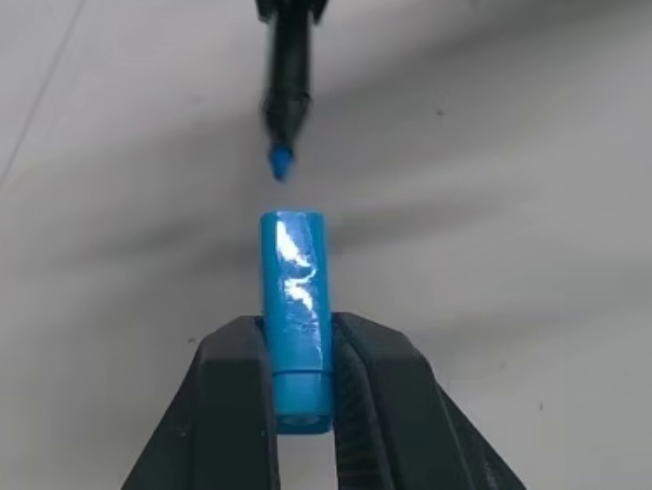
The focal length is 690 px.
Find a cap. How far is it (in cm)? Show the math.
Pixel: (295, 302)
Opposite edges: (291, 212), (303, 433)
Size in pixels = sqrt((303 - 291)**2 + (433 - 212)**2) = 221 px
Real size ~ 3.5 cm
Depth = focal length * real size / size in pixels = 690 * 3.5 / 221 = 10.9 cm
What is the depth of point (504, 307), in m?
0.192
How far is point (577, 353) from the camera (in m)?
0.176
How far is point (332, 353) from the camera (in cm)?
9.8
